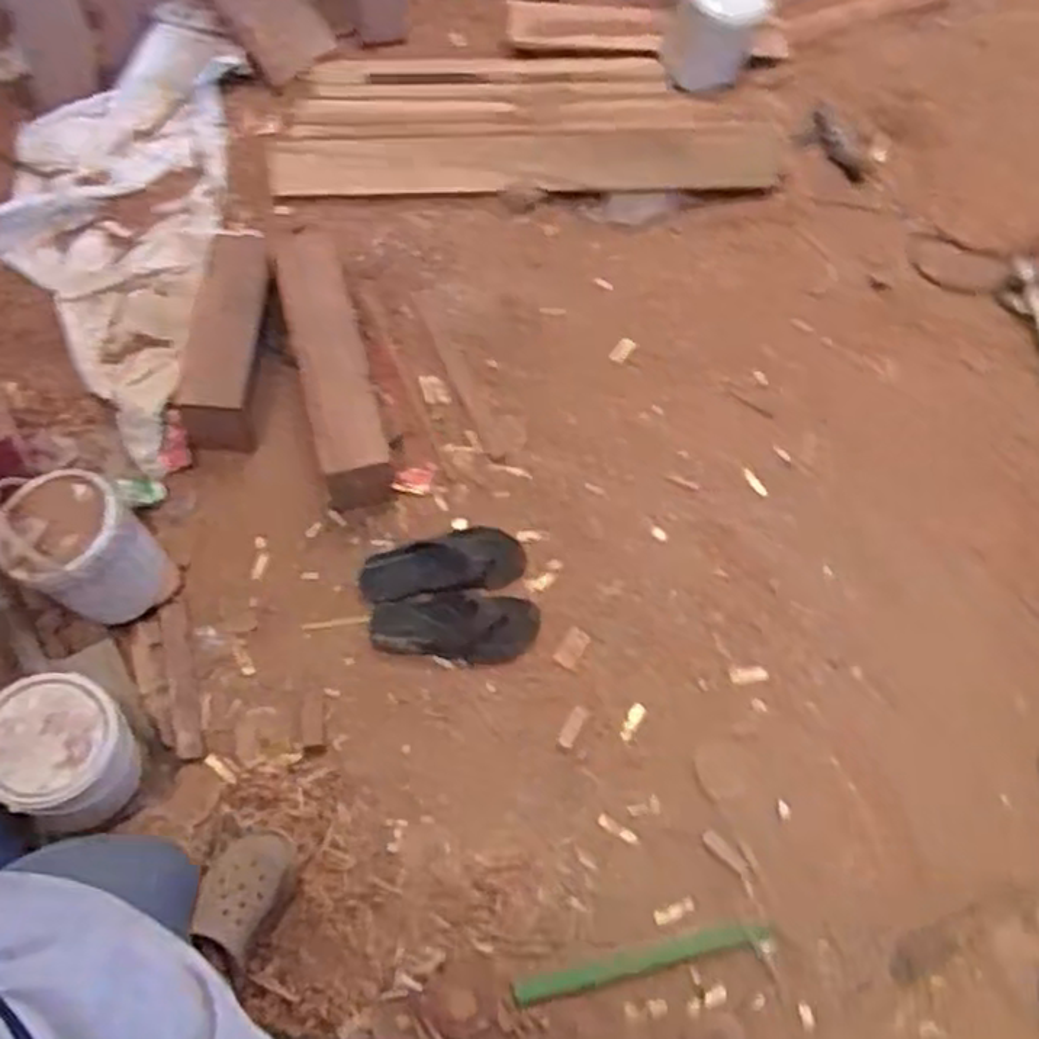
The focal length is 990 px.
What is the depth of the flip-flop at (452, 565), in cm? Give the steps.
Opposite edges: (359, 574), (525, 552)
Actual size: about 28.2 cm
Size in pixels = sqrt((525 - 359)^2 + (574 - 552)^2) = 167 px
Depth = focal length * actual size / size in pixels = 990 * 28.2 / 167 = 167.2 cm
